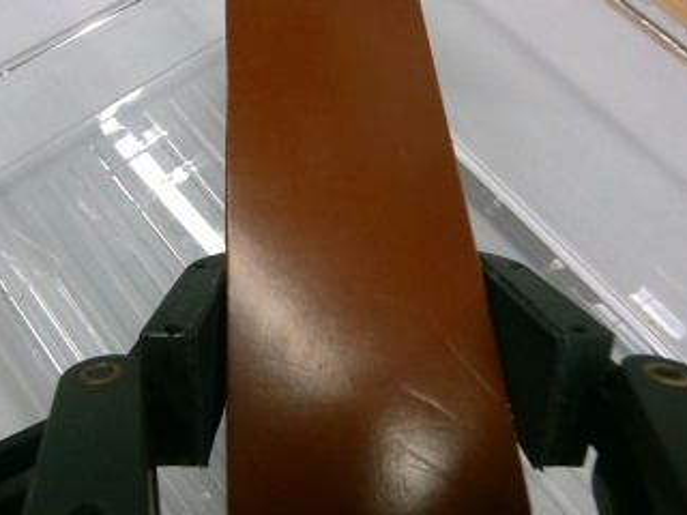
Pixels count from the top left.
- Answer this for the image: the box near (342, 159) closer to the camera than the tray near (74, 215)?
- yep
